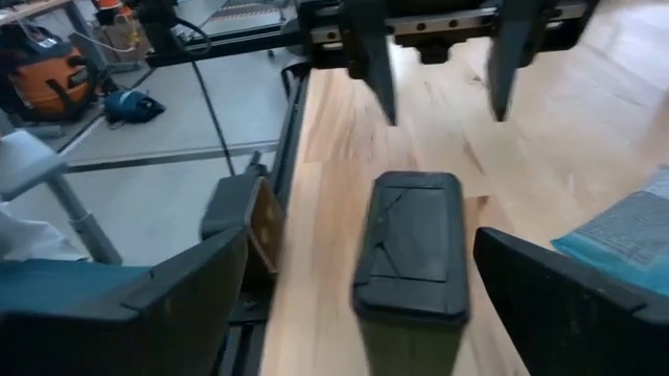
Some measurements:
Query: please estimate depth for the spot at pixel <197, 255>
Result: About 8.2 cm
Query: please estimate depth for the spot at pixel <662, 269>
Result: About 14.4 cm
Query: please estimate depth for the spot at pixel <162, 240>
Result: About 129.8 cm
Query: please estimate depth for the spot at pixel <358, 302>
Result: About 9.1 cm
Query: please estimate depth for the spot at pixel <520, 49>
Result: About 17.4 cm
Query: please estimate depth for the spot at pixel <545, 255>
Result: About 8.1 cm
